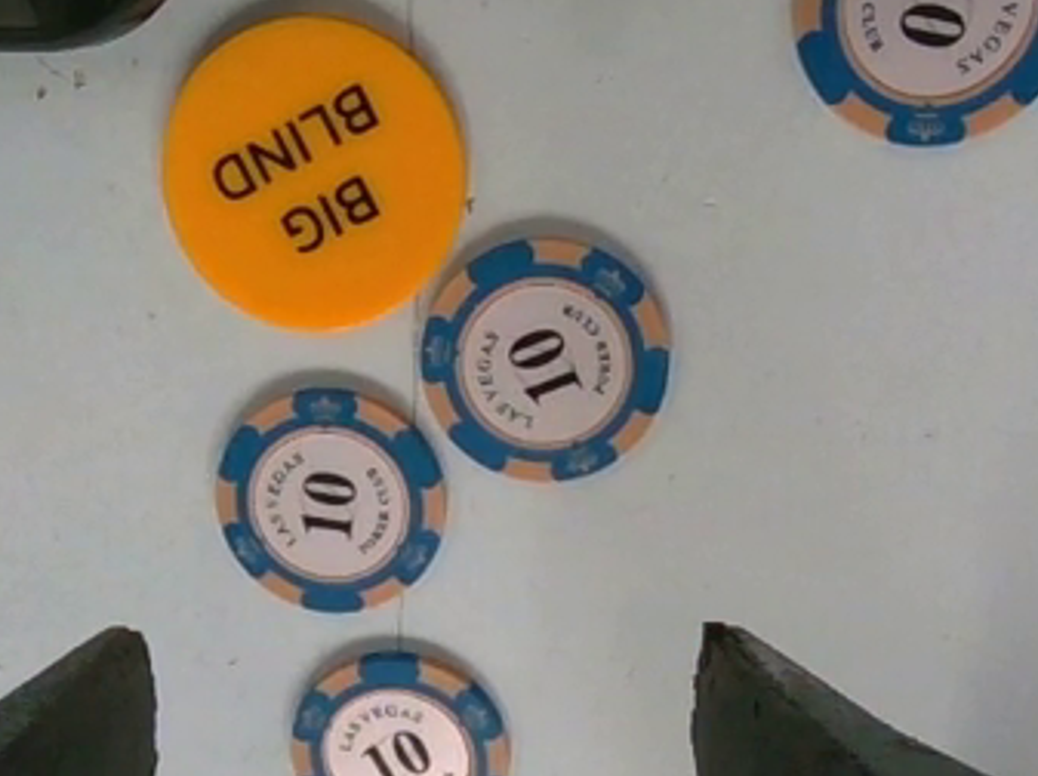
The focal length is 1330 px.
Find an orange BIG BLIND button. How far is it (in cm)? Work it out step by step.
Pixel: (312, 143)
Edges: (314, 16), (314, 331)
Size in pixels = 331 - 16 = 315 px
Physical size ≈ 4.8 cm
Distance from the camera = focal length * physical size / size in pixels = 1330 * 4.8 / 315 = 20.3 cm
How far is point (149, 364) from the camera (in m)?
0.226
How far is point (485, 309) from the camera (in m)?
0.212
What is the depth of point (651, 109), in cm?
20.1
